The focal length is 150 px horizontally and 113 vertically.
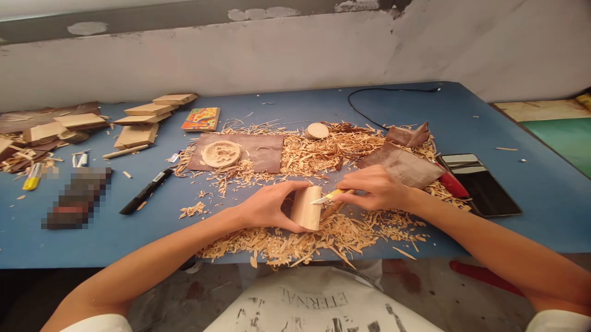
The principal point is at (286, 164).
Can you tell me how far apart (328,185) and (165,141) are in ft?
1.499

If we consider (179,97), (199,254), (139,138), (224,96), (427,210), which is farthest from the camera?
(224,96)

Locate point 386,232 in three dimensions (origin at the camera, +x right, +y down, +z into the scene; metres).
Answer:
(0.179, 0.162, 0.262)

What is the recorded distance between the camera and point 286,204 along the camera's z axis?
29.8 cm

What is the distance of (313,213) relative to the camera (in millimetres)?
215

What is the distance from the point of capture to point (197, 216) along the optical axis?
0.295m

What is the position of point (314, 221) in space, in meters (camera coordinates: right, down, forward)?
(0.041, 0.108, 0.209)

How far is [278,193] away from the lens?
9.09 inches

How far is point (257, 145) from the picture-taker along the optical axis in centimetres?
36.4

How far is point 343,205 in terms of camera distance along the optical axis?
0.947ft

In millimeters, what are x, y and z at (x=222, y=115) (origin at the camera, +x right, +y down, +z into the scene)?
(-197, -198, 445)

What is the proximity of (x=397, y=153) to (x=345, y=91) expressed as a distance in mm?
329

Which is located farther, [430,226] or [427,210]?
[430,226]

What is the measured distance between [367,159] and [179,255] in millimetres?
418

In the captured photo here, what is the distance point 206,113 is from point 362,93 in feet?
1.601

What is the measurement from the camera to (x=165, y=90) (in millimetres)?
475

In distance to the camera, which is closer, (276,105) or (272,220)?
(272,220)

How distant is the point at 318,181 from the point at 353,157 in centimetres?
11.5

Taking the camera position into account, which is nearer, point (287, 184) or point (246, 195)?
point (287, 184)

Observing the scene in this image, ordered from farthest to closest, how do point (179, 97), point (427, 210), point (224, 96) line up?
1. point (224, 96)
2. point (179, 97)
3. point (427, 210)

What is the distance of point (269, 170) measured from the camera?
331 mm

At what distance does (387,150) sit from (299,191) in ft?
0.778

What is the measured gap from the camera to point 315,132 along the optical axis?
0.362 meters
